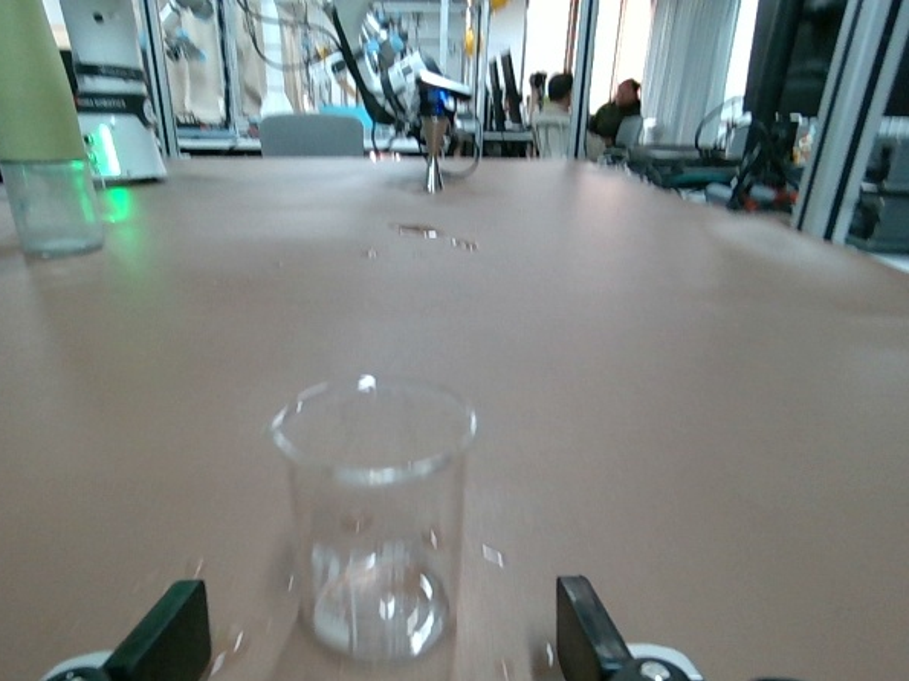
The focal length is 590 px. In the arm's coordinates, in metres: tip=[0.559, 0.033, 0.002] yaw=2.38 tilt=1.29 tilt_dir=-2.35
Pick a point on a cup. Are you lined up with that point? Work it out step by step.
Cup: pixel (375, 446)
Going straight down, the gripper lands at: (384, 612)
Error right in the image ≈ -0.008 m
Error up in the image ≈ 0.090 m
Image right, in the arm's axes = (cos(yaw), sin(yaw)) = (cos(2.38), sin(2.38)) = (-0.724, 0.690)
Image up, in the arm's axes = (-sin(yaw), cos(yaw)) = (-0.690, -0.724)
Move = error right × image right + error up × image up = -0.008 × (-0.724, 0.690) + 0.090 × (-0.690, -0.724) = (-0.056, -0.071) m
New position = tip + move = (0.559, 0.033) + (-0.056, -0.071) = (0.503, -0.038) m
Length of the move = √((-0.056)² + (-0.071)²) = 0.090 m
Lined up (within 0.02 m)? 0.090 ≥ 0.02, so no
